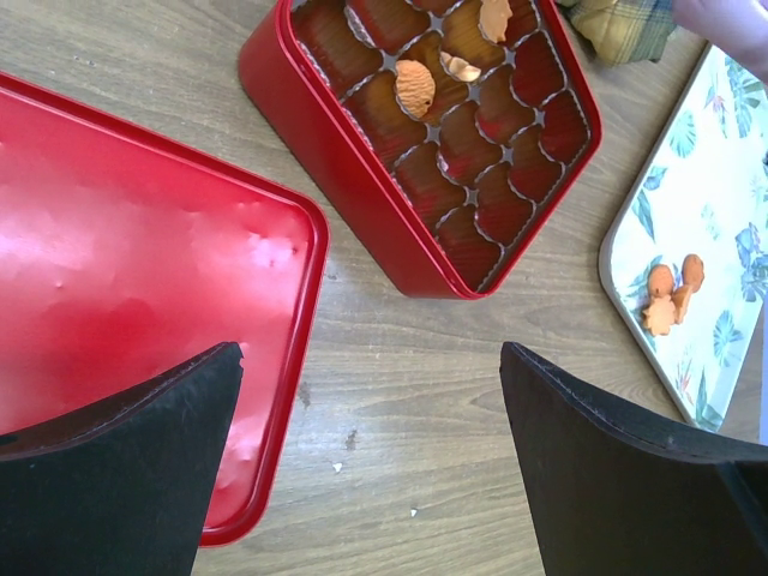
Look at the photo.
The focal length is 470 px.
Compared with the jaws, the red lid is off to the left.
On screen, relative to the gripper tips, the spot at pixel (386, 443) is lower.
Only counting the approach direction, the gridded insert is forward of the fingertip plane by 7 inches.
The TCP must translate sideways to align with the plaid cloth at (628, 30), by 8 inches right.
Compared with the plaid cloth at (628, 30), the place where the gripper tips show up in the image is lower.
